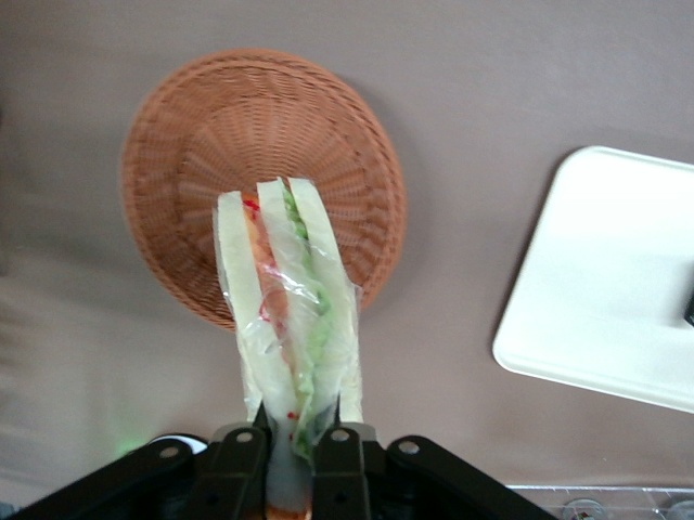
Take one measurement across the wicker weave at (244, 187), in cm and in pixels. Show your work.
Real size ≈ 28.6 cm
Endpoints: (125, 207), (397, 162)
Apparent size = √((397 - 125)² + (207 - 162)²) = 276 px
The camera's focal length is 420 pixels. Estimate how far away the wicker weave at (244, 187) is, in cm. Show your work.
Depth = focal length × real size / apparent size = 420 × 28.6 / 276 = 43.5 cm
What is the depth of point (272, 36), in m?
0.412
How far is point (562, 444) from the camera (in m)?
0.543
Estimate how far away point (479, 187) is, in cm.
44.0
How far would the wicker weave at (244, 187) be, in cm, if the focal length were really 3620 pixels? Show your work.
Depth = focal length × real size / apparent size = 3620 × 28.6 / 276 = 375.1 cm
